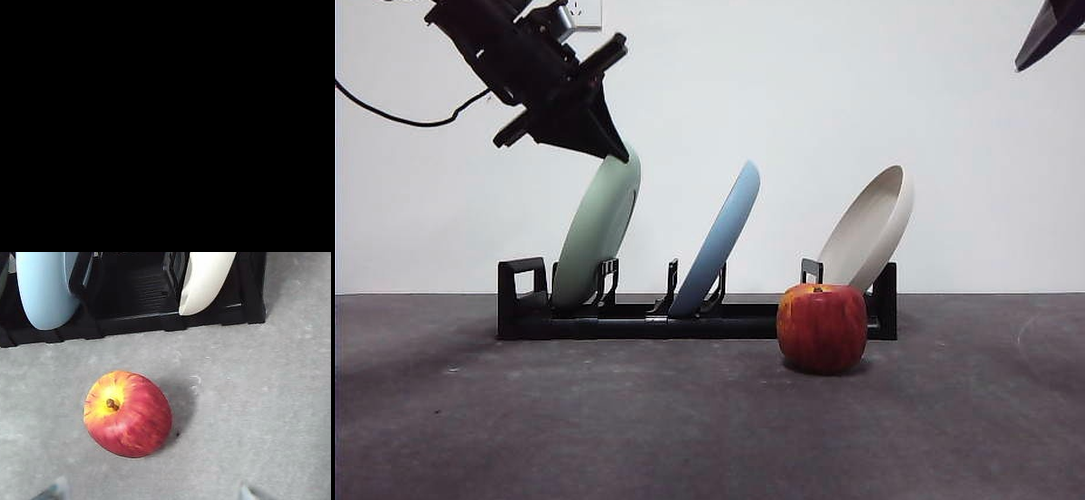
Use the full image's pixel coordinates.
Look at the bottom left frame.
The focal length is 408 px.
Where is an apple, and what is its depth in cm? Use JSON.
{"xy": [126, 414], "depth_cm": 31.7}
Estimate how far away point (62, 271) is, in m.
0.374
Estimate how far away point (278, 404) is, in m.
0.343
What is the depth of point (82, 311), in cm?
44.9
